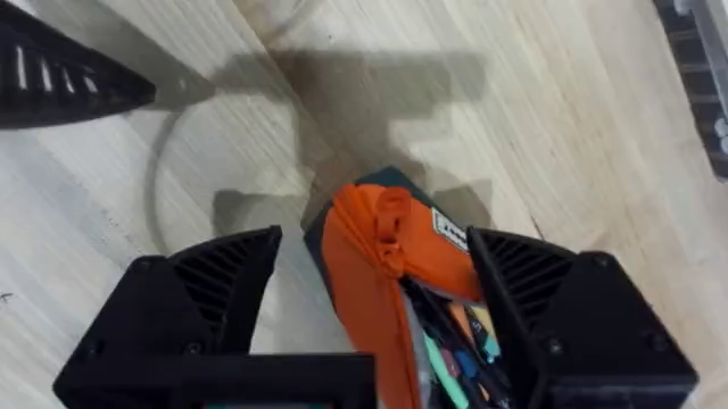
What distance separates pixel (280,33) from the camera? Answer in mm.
Around 242 millimetres
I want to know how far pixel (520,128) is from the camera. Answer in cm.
Around 28.0 centimetres
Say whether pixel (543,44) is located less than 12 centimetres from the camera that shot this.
No
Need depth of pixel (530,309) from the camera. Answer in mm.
Around 124 millimetres
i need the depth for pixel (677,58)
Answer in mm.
Around 282 millimetres
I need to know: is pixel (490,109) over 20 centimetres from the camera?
Yes
